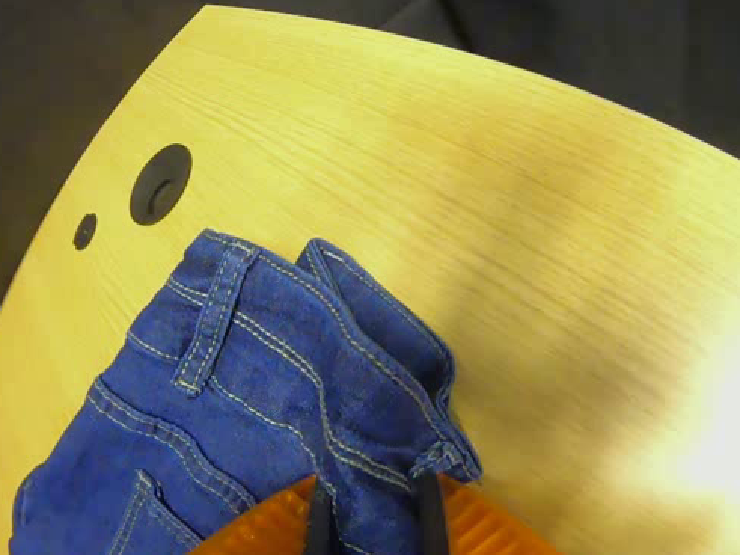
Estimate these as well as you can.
Q: Work out how far the spot at pixel 30,14 is from the camera's viewpoint. I need it in cm. A rough figure will do.
A: 22 cm.
Q: Work out how far the spot at pixel 59,198 is from the camera's viewpoint. I need it in cm. A rough figure will do.
A: 34 cm.
Q: Work out how far the spot at pixel 318,349 is from the camera's viewpoint. I need it in cm. A rough figure will do.
A: 16 cm.
Q: Work out how far the spot at pixel 246,468 is from the camera's viewpoint. I need it in cm. A rough figure will do.
A: 16 cm.
Q: Work out how far the spot at pixel 85,226 is from the camera's viewpoint. I need it in cm. A rough figure will do.
A: 31 cm.
Q: Work out how far the spot at pixel 496,521 is from the camera's viewpoint. I need it in cm. A rough figure will do.
A: 10 cm.
Q: What's the distance between the spot at pixel 30,14 and the spot at pixel 496,521 (cm)? A rough figure will do.
A: 40 cm.
